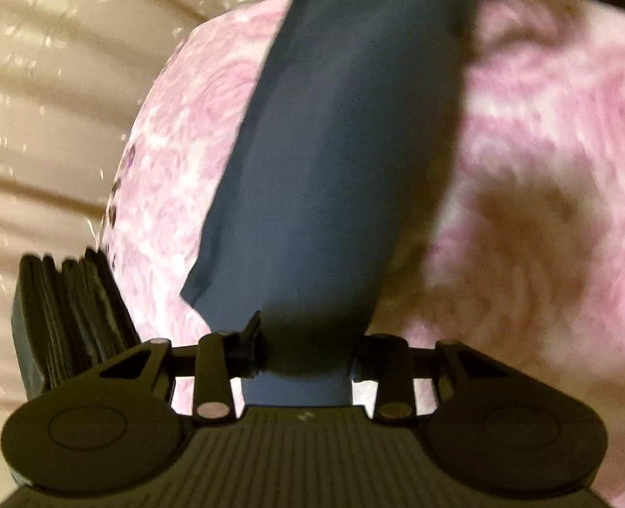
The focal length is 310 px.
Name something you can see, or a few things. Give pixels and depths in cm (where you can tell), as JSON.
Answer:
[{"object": "pink blanket", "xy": [539, 146], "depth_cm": 13.2}, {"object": "navy cloth", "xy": [335, 180]}]

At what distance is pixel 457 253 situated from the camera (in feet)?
0.533

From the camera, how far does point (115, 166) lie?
939 mm

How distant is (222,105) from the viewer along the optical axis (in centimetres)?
31.7

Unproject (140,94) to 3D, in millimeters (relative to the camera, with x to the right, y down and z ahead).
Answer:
(-614, -572, 875)

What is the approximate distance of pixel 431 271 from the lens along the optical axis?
0.171 m

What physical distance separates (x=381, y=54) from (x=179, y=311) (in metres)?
0.316

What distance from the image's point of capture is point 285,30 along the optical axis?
24.1 centimetres

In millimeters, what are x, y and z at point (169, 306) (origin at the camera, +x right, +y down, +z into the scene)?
(-171, 63, 340)

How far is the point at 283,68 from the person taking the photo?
0.238 metres

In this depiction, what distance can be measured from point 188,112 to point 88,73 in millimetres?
761

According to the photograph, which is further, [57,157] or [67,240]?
[67,240]

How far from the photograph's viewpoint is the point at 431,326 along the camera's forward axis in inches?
6.50

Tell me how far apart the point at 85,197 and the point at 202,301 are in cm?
99.5

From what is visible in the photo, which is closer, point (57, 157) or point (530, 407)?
point (530, 407)

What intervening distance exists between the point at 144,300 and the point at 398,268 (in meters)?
0.352

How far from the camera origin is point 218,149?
0.311 meters

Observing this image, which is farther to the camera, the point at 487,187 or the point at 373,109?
the point at 487,187
